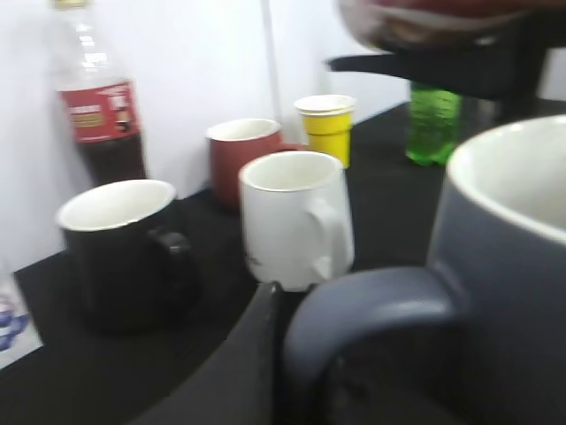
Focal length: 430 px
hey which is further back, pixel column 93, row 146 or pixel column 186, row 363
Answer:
pixel column 93, row 146
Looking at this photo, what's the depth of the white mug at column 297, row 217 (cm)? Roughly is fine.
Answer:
31
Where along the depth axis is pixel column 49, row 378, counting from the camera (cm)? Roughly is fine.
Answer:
28
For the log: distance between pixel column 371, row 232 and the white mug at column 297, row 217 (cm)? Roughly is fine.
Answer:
12
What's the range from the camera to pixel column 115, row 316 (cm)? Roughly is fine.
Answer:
31
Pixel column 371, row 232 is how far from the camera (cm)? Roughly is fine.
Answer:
40
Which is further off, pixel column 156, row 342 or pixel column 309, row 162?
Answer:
pixel column 309, row 162
